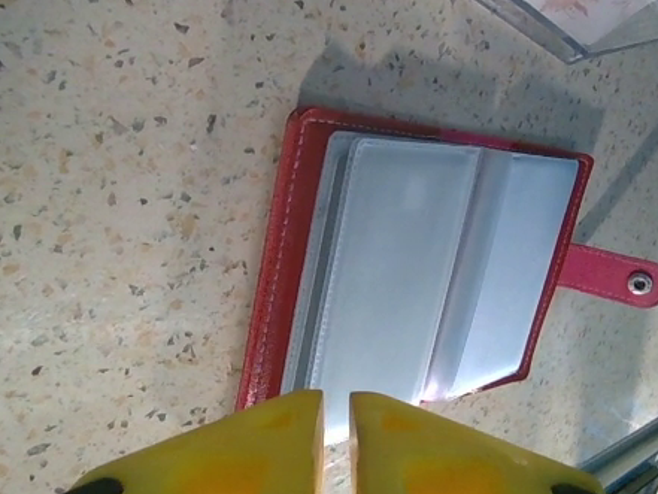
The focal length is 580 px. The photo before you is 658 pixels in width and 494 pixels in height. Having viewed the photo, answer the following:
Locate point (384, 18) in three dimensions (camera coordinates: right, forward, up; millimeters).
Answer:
(15, 152, 61)

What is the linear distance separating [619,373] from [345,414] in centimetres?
27.1

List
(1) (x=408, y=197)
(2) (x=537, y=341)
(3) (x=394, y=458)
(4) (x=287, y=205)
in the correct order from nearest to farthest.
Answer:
(3) (x=394, y=458) → (4) (x=287, y=205) → (1) (x=408, y=197) → (2) (x=537, y=341)

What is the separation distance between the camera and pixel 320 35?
14.1cm

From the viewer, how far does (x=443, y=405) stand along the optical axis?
0.800 ft

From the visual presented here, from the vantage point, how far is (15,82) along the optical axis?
0.103 meters

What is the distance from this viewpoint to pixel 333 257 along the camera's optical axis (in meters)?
0.156

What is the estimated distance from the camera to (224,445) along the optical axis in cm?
7.3

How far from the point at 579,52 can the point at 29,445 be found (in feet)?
0.695

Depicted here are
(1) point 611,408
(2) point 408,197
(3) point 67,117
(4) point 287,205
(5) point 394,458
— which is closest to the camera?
(5) point 394,458

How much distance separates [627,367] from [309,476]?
0.382m

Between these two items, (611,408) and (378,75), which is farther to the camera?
(611,408)

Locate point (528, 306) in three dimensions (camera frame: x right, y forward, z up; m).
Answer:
(0.083, 0.243, -0.025)

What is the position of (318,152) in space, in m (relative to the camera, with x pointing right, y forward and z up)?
(-0.003, 0.145, 0.024)

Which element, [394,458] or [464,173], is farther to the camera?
[464,173]

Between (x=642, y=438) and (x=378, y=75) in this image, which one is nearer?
(x=378, y=75)

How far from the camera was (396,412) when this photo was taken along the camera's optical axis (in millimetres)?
82

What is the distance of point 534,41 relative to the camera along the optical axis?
19.8 cm

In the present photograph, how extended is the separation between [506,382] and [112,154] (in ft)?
0.654

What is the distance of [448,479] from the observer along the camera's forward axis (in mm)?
71

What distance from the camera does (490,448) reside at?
0.071 m

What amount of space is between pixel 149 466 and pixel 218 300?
8.3cm

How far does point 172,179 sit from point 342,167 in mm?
44
